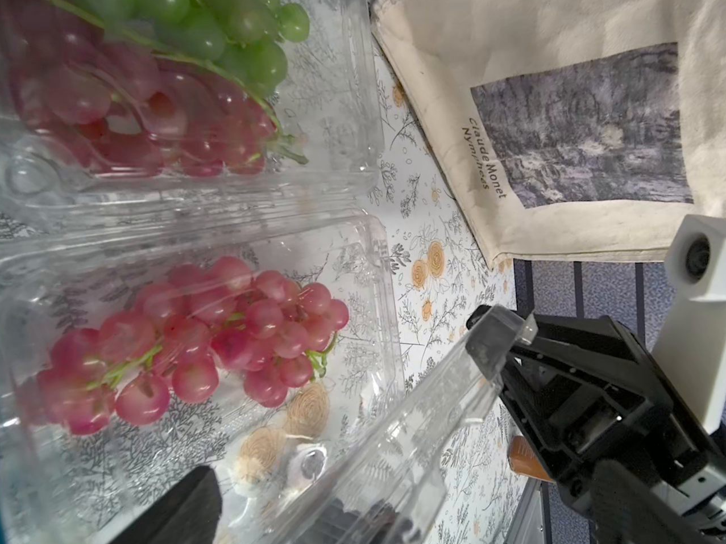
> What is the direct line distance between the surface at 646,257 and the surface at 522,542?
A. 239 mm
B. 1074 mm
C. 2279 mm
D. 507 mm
D. 507 mm
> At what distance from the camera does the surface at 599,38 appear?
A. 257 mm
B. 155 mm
A. 257 mm
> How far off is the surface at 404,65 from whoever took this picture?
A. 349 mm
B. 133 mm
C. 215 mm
A. 349 mm
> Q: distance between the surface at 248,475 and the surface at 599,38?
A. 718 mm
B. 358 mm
B. 358 mm
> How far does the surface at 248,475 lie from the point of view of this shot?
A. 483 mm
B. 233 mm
B. 233 mm
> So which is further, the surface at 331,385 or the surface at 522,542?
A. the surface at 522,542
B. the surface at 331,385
A. the surface at 522,542
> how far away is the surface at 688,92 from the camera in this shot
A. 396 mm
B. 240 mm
B. 240 mm
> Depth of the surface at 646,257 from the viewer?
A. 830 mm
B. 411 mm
B. 411 mm
